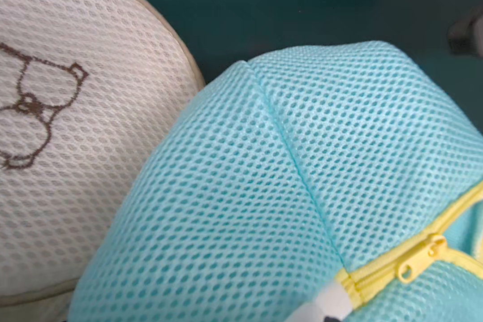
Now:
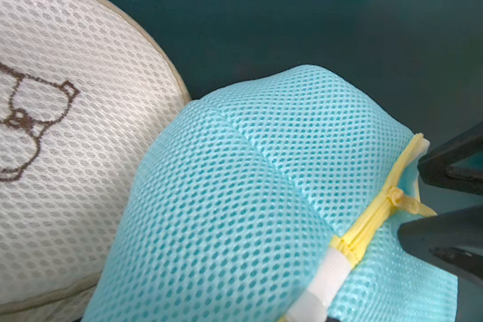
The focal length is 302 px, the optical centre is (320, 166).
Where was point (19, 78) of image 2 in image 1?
[26, 61]
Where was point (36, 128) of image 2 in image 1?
[46, 113]
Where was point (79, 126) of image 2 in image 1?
[89, 110]
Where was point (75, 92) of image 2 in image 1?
[84, 74]
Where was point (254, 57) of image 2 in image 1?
[270, 33]
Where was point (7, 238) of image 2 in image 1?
[22, 226]
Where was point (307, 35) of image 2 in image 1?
[326, 7]
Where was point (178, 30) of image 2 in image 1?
[190, 7]
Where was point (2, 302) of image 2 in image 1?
[14, 292]
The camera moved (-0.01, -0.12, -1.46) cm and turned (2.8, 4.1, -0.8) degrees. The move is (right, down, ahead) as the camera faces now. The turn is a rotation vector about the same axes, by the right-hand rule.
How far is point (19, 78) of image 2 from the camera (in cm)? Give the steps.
In image 1: (26, 61)
Lens distortion: small, but non-square pixels can throw off triangulation
Depth ≈ 14.1 cm
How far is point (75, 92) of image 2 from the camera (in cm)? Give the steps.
In image 1: (84, 74)
Lens distortion: small, but non-square pixels can throw off triangulation
Depth ≈ 15.6 cm
